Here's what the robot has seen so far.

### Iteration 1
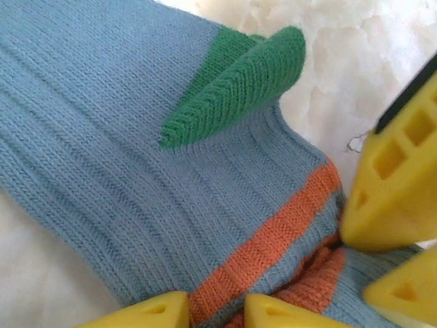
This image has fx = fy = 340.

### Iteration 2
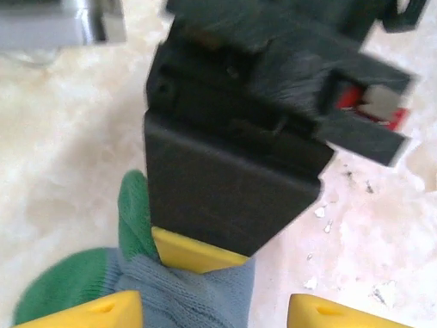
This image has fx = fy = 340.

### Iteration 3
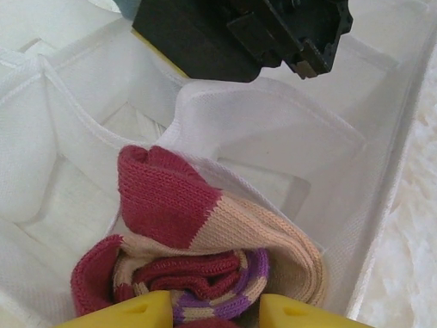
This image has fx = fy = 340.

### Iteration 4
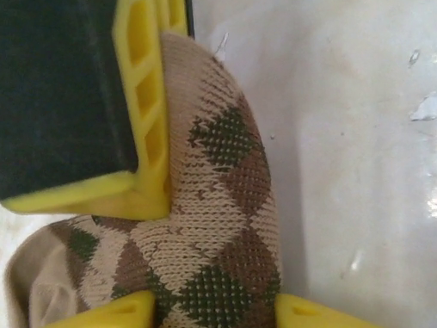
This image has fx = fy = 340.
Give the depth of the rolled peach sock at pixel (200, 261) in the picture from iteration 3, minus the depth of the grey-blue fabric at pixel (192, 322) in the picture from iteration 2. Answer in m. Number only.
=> -0.022
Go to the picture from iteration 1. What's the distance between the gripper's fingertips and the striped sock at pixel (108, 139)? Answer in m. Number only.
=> 0.056
